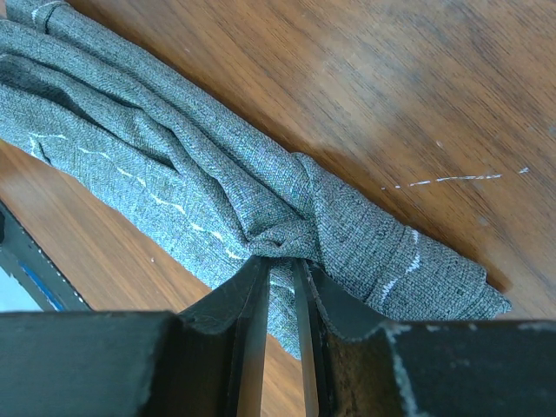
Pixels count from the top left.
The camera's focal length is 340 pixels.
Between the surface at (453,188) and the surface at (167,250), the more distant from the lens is the surface at (167,250).
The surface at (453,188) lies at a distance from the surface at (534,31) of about 0.047 metres.
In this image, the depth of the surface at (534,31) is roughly 0.085 metres.
